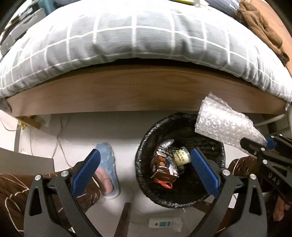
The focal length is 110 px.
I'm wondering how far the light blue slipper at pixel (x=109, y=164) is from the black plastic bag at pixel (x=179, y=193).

31.3 centimetres

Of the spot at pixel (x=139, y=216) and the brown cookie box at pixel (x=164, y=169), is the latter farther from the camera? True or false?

False

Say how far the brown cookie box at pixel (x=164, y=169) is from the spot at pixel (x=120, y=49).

Estimated: 36.0 centimetres.

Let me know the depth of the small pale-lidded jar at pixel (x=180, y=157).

Around 46.2 centimetres.

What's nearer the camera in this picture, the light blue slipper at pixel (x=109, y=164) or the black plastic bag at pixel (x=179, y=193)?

The nearer one is the black plastic bag.

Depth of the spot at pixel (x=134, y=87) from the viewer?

I'd estimate 22.3 centimetres.

